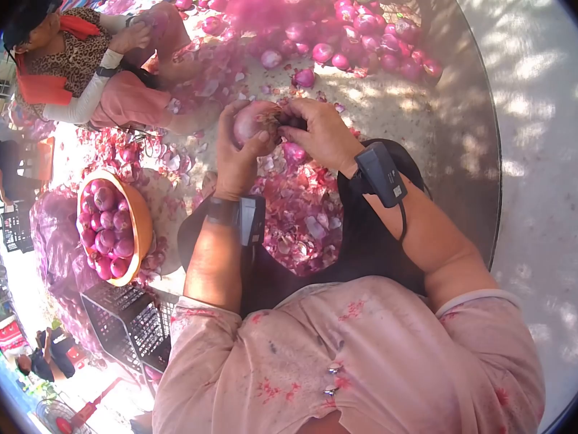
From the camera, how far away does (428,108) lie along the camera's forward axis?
688 millimetres

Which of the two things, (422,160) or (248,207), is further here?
(422,160)

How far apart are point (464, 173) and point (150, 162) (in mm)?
1241

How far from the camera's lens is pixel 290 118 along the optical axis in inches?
11.78

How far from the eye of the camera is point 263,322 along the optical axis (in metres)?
0.275

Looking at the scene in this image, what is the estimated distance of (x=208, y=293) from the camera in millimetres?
307

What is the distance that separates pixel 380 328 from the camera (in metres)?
0.200

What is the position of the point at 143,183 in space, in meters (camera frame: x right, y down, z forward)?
(-0.681, -0.151, 0.869)

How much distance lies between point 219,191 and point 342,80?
0.710 meters

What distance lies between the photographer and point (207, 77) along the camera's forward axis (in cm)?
74.5

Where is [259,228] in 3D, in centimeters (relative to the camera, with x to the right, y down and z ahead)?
(-4.0, 1.5, 30.0)

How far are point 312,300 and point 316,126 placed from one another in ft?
0.827

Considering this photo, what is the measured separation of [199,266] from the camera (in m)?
0.309

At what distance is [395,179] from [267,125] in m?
0.179

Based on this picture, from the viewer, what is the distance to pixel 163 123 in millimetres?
629

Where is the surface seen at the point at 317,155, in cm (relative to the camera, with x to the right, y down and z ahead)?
(3.6, -7.8, 27.3)

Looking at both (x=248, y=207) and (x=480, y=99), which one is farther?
(x=480, y=99)

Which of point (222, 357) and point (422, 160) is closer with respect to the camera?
point (222, 357)

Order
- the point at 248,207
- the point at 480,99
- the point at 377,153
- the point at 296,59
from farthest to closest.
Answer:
1. the point at 296,59
2. the point at 480,99
3. the point at 248,207
4. the point at 377,153

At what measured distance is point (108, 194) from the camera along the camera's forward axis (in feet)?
2.181

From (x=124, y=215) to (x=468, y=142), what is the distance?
4.023 ft

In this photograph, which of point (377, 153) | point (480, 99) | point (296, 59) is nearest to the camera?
point (377, 153)

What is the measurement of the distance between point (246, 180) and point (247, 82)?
0.659 metres
